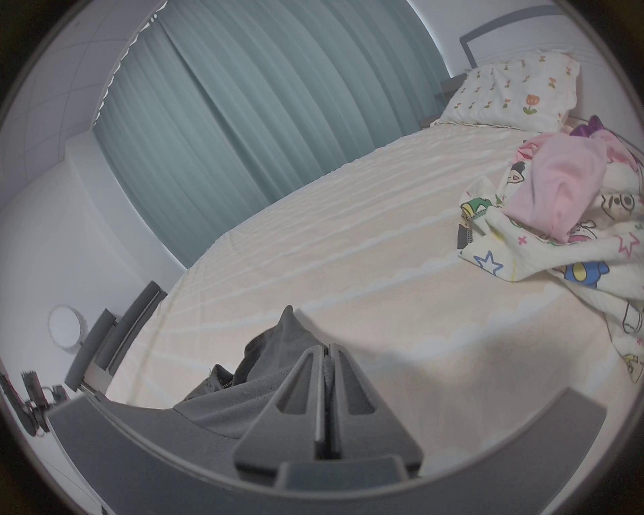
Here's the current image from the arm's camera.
Depth estimate for the surface at (451, 266), please. Tell me briefly.
Answer:
That's 14.1 centimeters.
How much distance separates the camera from the surface at (281, 302)? Tell me briefly.
Answer:
Looks like 23.3 centimeters.
The surface at (398, 356) is how far from the camera? Tell me briefly.
Answer:
It's 11.1 centimeters away.
Could you estimate how far the surface at (274, 310) is from the camera? Tell me briefly.
Answer:
Around 22.6 centimeters.
How far from the camera would you say the surface at (297, 117) is? Tell me briefly.
Answer:
Somewhere near 96.9 centimeters.
